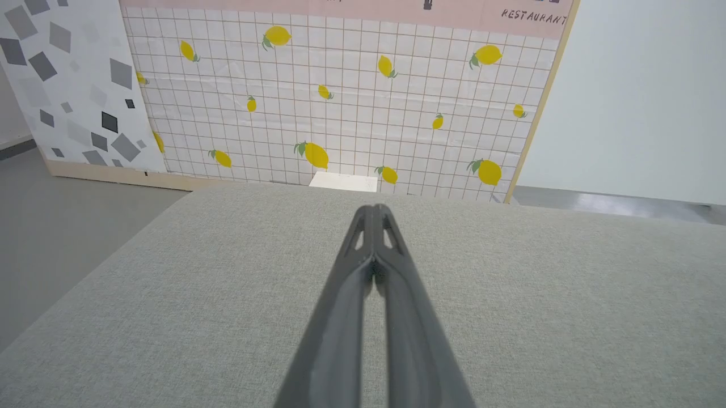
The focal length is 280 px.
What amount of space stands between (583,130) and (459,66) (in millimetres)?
592

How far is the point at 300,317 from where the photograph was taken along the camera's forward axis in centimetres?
23.9

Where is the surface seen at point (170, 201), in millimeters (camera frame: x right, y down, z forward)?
(-701, 32, 1017)

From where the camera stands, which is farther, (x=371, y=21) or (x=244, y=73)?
(x=244, y=73)

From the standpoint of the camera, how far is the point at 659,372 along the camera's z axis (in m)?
0.20

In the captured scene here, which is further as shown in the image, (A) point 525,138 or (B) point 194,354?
(A) point 525,138

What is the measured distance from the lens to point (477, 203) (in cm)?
42.7

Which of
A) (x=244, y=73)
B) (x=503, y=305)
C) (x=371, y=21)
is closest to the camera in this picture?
(x=503, y=305)

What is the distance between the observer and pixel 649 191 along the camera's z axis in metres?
1.09

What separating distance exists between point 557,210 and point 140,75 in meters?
1.16

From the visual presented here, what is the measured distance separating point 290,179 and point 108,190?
0.73m

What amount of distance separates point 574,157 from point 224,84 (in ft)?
4.14

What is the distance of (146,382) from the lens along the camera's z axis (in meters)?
0.19

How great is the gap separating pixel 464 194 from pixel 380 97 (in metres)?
0.43

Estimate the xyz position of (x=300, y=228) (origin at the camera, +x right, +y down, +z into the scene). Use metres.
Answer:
(-0.075, 0.045, 0.348)

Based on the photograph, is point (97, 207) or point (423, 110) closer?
point (423, 110)

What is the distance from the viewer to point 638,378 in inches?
7.85

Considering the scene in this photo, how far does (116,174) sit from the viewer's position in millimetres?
1055

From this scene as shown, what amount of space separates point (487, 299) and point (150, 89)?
109.8cm

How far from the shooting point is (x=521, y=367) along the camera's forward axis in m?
0.21

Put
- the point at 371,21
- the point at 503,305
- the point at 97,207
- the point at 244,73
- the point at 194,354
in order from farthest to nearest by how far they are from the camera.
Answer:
the point at 97,207 > the point at 244,73 > the point at 371,21 > the point at 503,305 > the point at 194,354

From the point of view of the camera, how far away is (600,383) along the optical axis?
0.643 feet

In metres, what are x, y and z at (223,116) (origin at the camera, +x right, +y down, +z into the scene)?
(-0.446, -0.249, 0.904)
